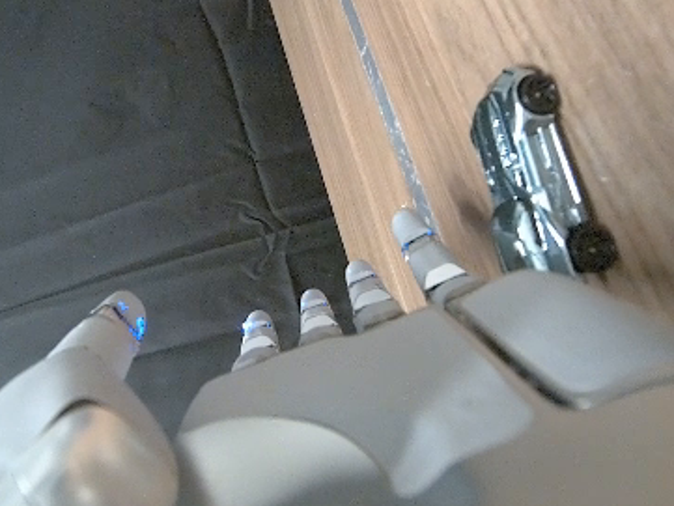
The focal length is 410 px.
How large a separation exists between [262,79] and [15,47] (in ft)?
1.350

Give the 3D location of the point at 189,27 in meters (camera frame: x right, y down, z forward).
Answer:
(-0.234, -0.330, 0.615)

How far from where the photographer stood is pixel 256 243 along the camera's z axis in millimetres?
538

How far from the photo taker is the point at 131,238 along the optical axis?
51.6 centimetres

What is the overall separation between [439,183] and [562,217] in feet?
0.312

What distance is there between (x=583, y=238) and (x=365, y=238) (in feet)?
0.903

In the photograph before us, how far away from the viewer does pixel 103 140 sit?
0.547 metres

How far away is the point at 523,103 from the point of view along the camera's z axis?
141mm

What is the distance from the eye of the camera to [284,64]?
2.020 feet

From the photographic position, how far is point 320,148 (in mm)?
499

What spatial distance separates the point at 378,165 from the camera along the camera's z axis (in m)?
0.315

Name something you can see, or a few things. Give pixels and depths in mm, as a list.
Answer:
- small silver toy car (536, 172): 142 mm

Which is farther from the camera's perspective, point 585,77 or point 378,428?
point 585,77

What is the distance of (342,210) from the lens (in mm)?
466

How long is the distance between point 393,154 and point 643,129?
0.560 feet

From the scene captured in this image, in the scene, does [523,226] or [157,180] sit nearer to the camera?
[523,226]

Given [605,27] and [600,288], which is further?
[600,288]

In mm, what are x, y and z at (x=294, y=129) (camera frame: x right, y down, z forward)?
(-65, -163, 591)
